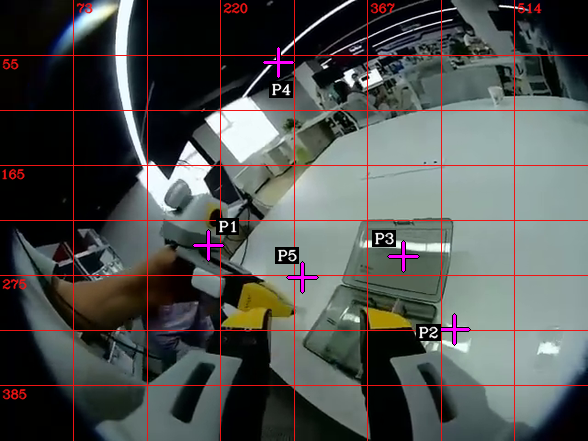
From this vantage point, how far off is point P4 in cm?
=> Around 374.5 cm.
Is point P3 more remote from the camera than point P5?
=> No.
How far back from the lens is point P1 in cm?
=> Around 20.9 cm.
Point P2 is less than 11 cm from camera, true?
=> No.
